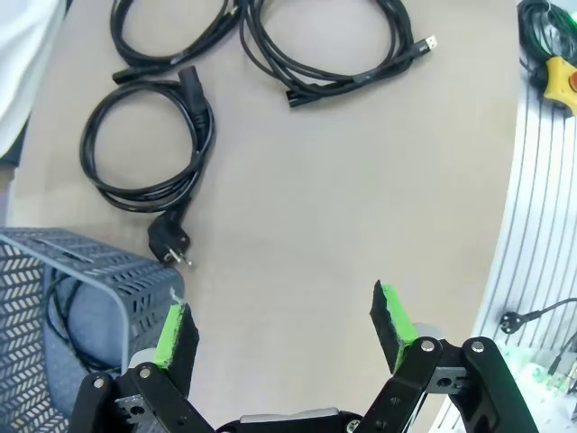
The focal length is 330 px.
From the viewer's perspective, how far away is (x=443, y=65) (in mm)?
289

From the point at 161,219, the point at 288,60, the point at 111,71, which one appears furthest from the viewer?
the point at 111,71

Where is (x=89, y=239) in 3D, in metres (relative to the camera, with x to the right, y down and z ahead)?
(-0.227, 0.020, 0.324)

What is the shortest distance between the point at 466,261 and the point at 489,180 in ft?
0.281

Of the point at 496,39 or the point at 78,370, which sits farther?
the point at 78,370

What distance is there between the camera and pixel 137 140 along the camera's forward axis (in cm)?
31.9

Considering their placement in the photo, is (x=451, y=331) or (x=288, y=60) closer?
(x=288, y=60)

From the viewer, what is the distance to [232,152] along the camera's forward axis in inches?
12.24

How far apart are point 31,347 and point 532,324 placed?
0.756 m

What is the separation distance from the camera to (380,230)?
11.91 inches

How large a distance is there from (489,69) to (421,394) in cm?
35.2

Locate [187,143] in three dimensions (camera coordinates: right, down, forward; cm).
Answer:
(-10.4, -7.8, 31.4)

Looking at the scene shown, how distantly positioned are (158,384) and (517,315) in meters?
0.508

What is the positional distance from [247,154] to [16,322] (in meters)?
0.349

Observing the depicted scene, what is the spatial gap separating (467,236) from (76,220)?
17.03 inches

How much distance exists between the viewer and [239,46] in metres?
0.305

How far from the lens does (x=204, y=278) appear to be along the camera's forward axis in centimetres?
31.8

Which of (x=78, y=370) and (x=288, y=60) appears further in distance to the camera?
(x=78, y=370)

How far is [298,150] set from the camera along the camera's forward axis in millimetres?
306

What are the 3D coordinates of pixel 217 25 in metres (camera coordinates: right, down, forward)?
(-0.075, -0.203, 0.293)

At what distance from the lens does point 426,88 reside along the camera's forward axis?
292mm

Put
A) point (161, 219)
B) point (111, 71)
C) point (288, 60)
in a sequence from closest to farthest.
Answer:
point (288, 60), point (161, 219), point (111, 71)

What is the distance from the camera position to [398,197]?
30.0cm
